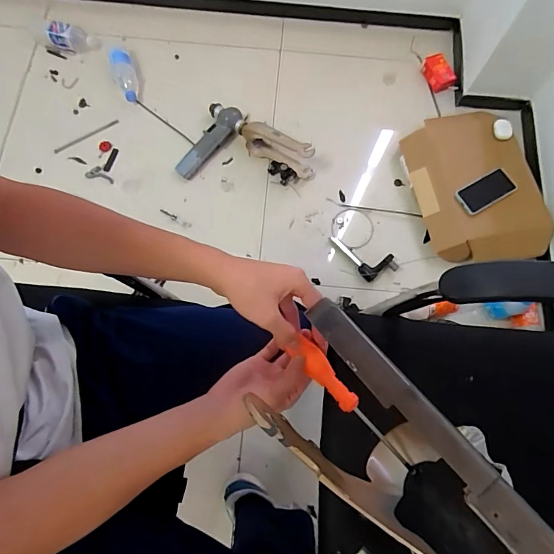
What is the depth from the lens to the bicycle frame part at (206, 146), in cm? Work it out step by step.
Edges: (231, 107), (189, 180)
Physical size across the line of sight ≈ 25.1 cm
Size in pixels = √((231 - 189)² + (180 - 107)²) = 84 px
Focal length ≈ 400 px
Depth = focal length · physical size / size in pixels = 400 · 25.1 / 84 = 119.5 cm
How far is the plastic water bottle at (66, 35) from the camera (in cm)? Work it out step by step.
Edges: (30, 28), (101, 45)
Physical size across the line of sight ≈ 23.4 cm
Size in pixels = √((101 - 30)² + (45 - 28)²) = 73 px
Depth = focal length · physical size / size in pixels = 400 · 23.4 / 73 = 128.2 cm
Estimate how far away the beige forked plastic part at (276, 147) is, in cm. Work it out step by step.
Edges: (239, 133), (312, 170)
Physical size across the line of sight ≈ 23.9 cm
Size in pixels = √((312 - 239)² + (170 - 133)²) = 82 px
Depth = focal length · physical size / size in pixels = 400 · 23.9 / 82 = 116.6 cm
